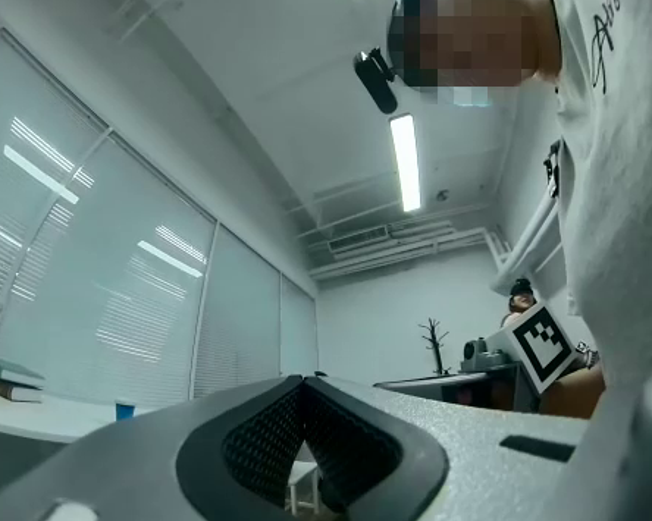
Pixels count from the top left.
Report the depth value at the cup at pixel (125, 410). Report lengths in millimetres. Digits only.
439
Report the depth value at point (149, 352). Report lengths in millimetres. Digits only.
946
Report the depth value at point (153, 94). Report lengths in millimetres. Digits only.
1240
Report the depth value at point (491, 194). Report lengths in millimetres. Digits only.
3016
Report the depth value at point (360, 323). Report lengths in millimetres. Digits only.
3428
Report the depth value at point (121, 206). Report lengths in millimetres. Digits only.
973
